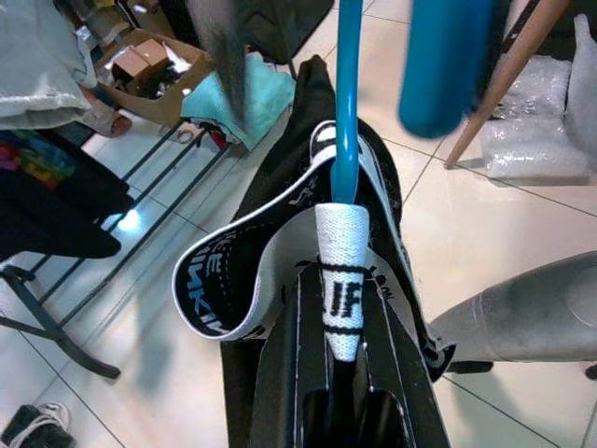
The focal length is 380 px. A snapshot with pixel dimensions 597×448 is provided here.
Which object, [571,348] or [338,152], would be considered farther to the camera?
[571,348]

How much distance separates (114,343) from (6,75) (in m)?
0.721

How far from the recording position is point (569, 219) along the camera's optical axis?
0.939m

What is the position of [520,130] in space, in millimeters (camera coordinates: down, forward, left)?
(-270, 1101, -643)

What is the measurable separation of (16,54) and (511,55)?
1.030 m

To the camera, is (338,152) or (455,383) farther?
(455,383)

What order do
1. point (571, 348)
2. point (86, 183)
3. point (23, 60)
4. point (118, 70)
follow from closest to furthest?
point (571, 348) < point (23, 60) < point (86, 183) < point (118, 70)

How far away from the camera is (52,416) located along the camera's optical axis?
93.3 centimetres

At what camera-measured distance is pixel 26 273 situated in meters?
1.136

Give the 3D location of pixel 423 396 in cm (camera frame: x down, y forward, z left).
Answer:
(3.0, 6.5, -2.1)

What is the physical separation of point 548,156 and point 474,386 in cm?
65.0

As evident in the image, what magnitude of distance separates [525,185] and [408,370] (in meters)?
1.110

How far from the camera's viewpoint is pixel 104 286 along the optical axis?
1.092 meters

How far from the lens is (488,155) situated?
3.513ft

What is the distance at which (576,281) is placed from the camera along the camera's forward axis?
12.81 inches

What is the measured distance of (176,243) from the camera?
3.723 feet

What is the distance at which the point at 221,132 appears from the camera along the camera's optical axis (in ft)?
3.766
